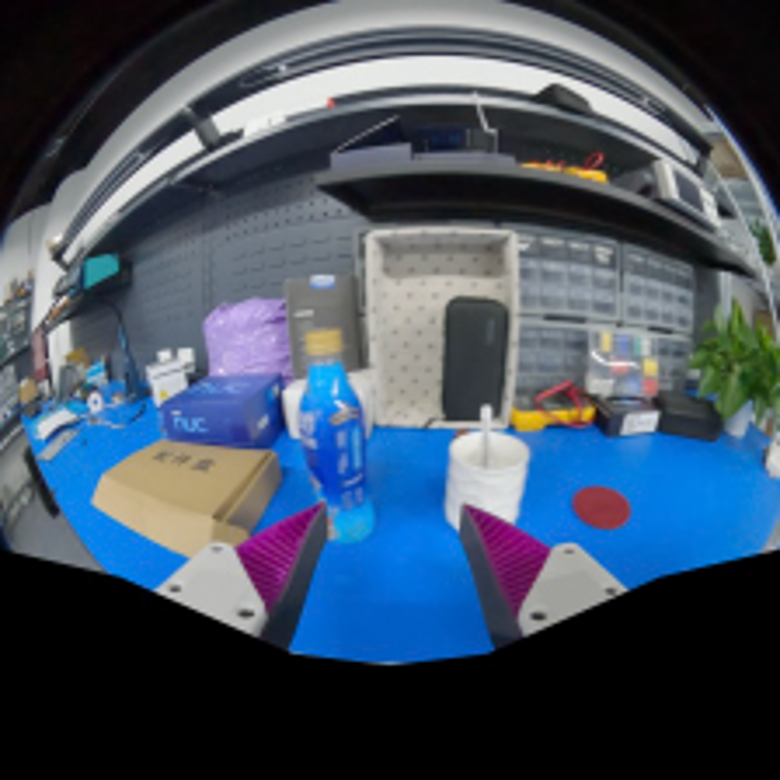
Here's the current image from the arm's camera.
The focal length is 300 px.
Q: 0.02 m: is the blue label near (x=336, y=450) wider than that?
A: yes
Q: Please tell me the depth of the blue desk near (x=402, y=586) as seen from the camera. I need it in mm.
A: Around 236 mm.
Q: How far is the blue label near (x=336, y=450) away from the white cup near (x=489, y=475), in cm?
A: Best guess: 13.9 cm.
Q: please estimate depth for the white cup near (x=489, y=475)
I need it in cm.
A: Maybe 25.9 cm.
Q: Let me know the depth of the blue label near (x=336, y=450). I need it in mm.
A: Somewhere near 255 mm.
